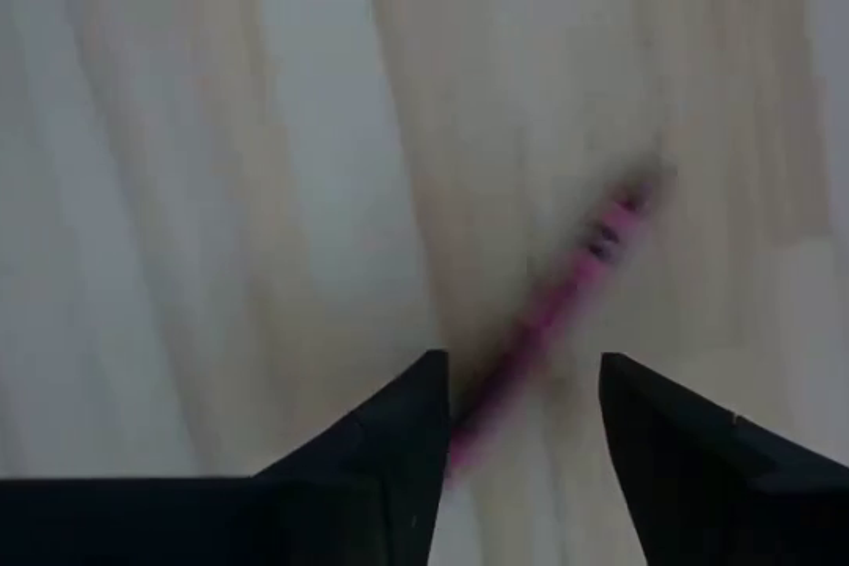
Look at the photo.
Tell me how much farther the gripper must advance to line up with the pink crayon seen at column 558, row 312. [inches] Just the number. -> 0.3
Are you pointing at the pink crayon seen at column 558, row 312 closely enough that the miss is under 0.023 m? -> yes
